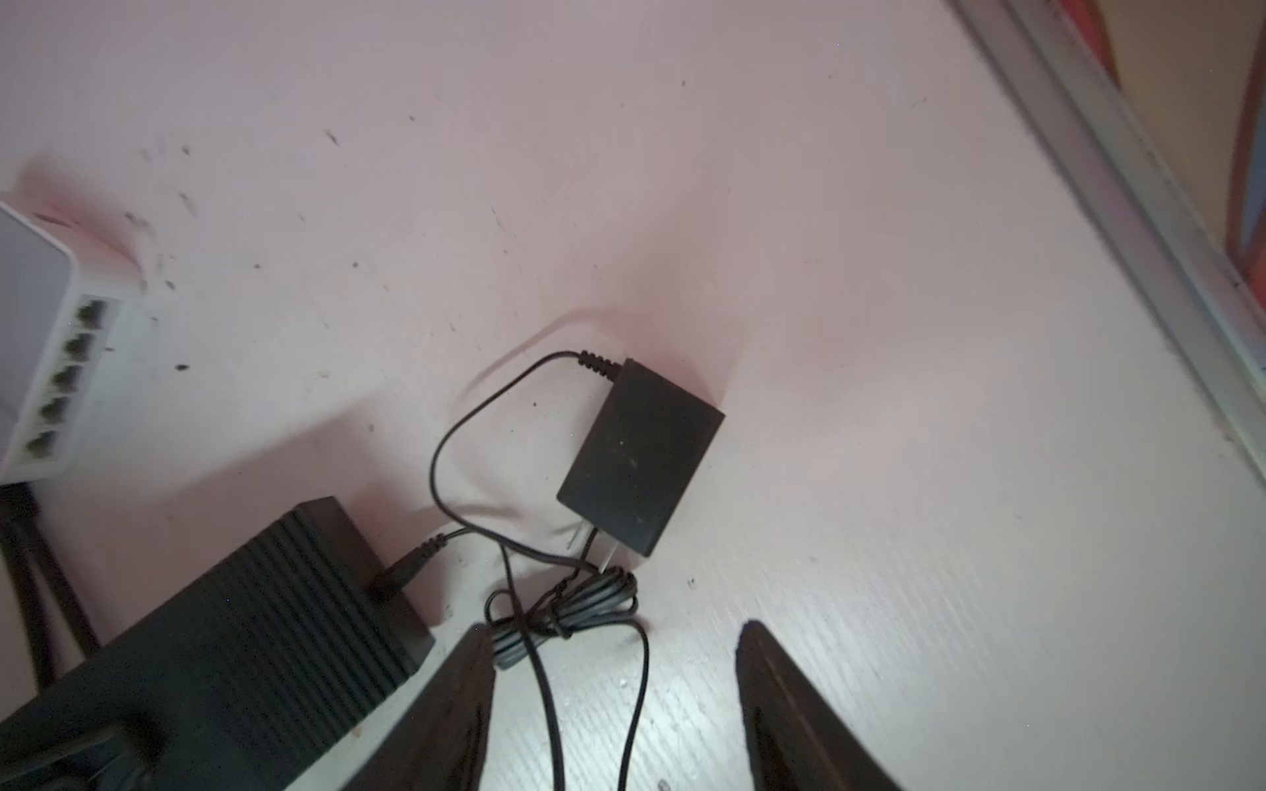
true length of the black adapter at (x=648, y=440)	5 cm
